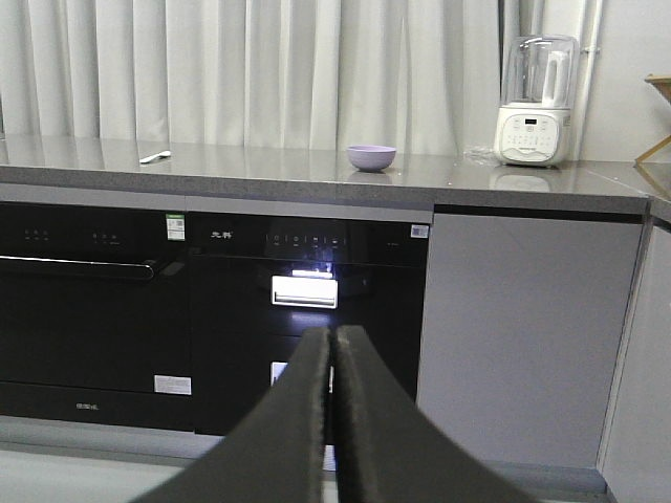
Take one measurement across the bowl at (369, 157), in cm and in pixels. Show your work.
Physical span: about 11.4 cm
Endpoints: (348, 157), (393, 157)
Apparent span = 393 - 348 = 45 px
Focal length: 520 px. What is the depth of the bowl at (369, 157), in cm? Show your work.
Depth = focal length * physical span / apparent span = 520 * 11.4 / 45 = 131.7 cm
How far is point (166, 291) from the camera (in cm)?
131.9
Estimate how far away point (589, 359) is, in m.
1.266
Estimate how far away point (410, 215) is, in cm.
121.0
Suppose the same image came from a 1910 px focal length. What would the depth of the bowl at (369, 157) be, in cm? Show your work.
Depth = focal length * physical span / apparent span = 1910 * 11.4 / 45 = 483.9 cm
